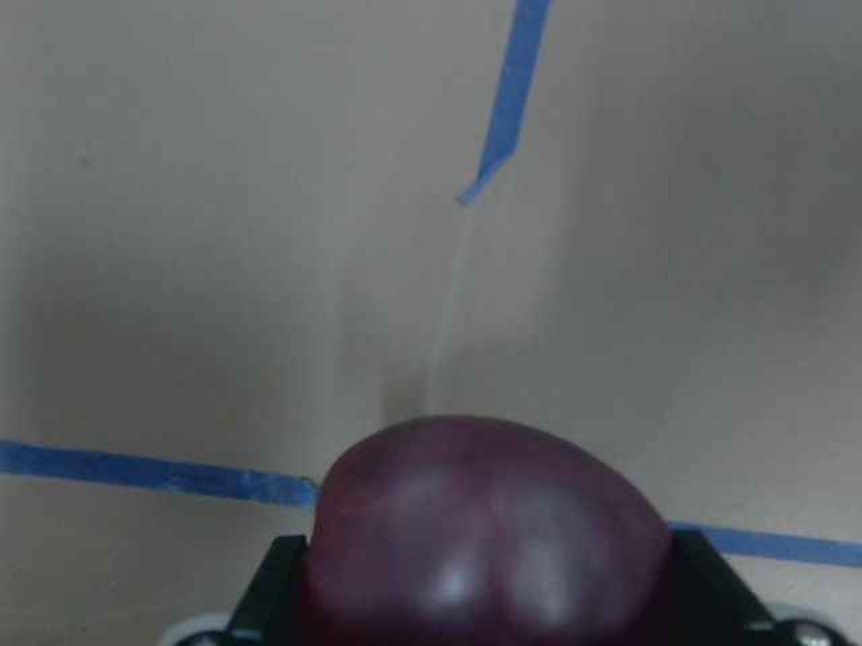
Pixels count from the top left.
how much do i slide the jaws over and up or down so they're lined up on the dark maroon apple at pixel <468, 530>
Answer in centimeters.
left 0.5 centimeters; up 1.3 centimeters
